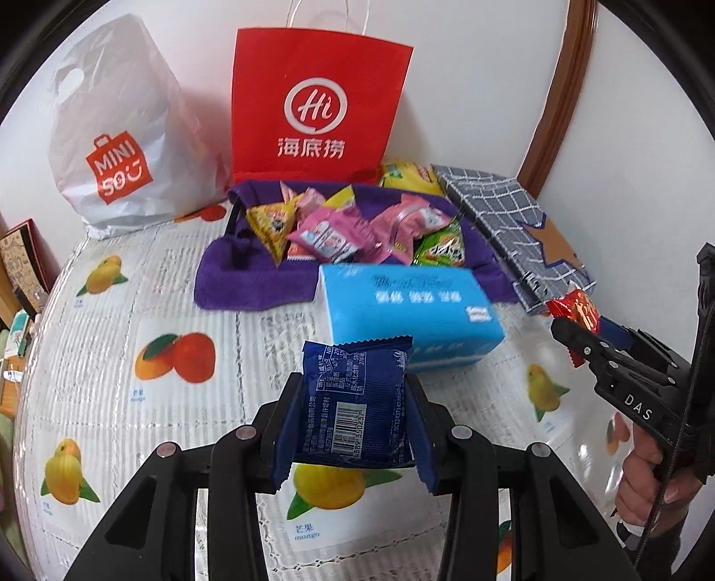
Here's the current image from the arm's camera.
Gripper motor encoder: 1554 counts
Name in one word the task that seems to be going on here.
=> sorting
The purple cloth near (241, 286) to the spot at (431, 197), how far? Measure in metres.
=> 0.340
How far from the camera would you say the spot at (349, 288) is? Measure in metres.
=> 0.209
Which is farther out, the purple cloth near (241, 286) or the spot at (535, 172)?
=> spot at (535, 172)
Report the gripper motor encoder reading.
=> 1554 counts
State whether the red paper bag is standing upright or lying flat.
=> standing upright
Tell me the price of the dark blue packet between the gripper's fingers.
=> I can't tell its price from the photo.
